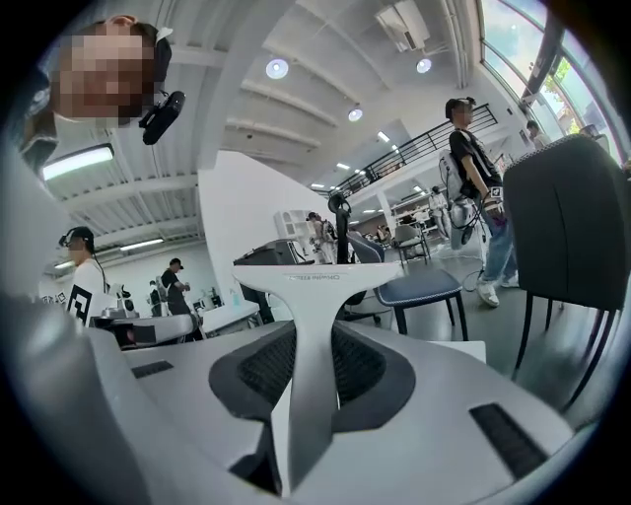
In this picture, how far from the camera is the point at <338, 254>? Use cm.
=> Its depth is about 103.1 cm.
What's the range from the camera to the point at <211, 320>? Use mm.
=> I'd say 1051 mm.
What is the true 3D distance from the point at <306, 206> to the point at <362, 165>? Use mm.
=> Looks like 3974 mm.
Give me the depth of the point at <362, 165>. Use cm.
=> The depth is 580.5 cm.
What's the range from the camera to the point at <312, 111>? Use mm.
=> Around 4337 mm.
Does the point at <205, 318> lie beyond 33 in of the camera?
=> Yes
